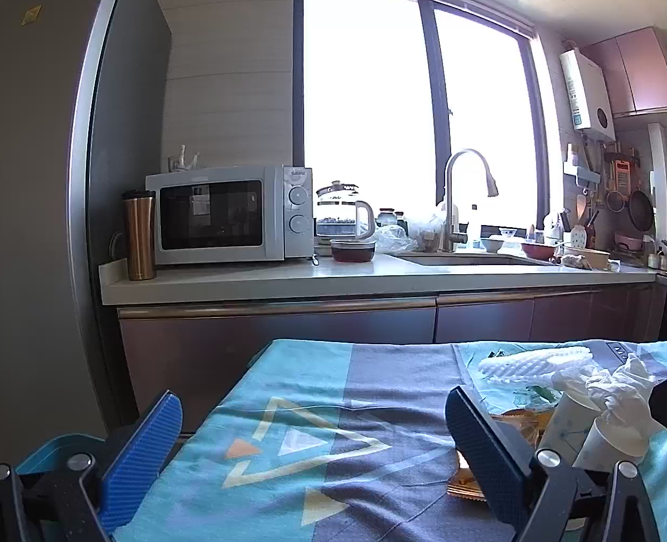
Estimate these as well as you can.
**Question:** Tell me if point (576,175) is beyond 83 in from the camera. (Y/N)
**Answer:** N.

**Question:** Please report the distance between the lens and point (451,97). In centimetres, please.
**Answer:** 139.7 cm.

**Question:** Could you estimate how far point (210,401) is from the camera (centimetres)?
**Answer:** 65.0 cm.

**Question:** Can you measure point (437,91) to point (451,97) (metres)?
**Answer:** 0.094 m.

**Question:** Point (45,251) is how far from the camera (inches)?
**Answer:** 17.6 in.

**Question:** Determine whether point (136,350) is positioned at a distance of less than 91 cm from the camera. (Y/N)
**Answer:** Y.

